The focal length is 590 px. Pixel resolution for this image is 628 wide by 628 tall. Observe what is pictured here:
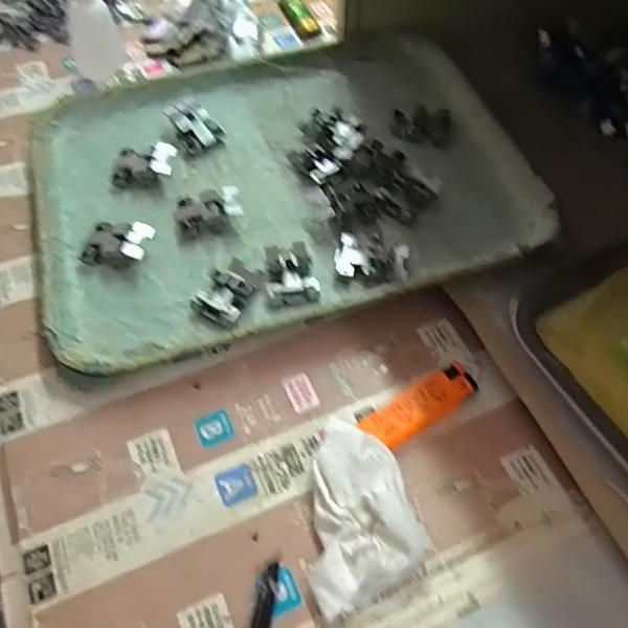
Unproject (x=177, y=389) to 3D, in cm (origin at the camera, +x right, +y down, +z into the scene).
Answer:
(-8.3, 4.6, 35.6)

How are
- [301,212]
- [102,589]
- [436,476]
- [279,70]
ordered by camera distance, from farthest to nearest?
[279,70] → [301,212] → [436,476] → [102,589]

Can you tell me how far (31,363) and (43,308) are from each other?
0.115 feet

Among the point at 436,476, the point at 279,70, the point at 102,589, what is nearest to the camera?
the point at 102,589

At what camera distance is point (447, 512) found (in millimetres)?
320

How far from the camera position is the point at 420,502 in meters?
0.32

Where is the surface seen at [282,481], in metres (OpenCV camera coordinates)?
(-0.018, 0.094, 0.327)

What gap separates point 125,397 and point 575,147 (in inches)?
17.17

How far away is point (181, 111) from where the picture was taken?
455 millimetres

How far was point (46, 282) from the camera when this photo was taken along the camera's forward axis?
37.3 cm

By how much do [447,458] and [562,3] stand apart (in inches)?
15.67

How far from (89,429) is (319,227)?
0.20 m

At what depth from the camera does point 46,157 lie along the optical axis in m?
0.44

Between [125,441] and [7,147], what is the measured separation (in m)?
0.28

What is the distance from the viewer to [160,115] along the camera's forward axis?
47.5 cm

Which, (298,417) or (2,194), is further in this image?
(2,194)

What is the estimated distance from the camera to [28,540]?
1.003 ft

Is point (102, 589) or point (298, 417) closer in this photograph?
point (102, 589)

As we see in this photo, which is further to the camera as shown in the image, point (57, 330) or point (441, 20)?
point (441, 20)

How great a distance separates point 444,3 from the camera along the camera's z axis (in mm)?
490

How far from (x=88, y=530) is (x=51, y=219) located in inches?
8.48

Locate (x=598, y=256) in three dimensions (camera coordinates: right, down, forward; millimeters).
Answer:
(181, -36, 374)

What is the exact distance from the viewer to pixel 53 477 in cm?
32.6
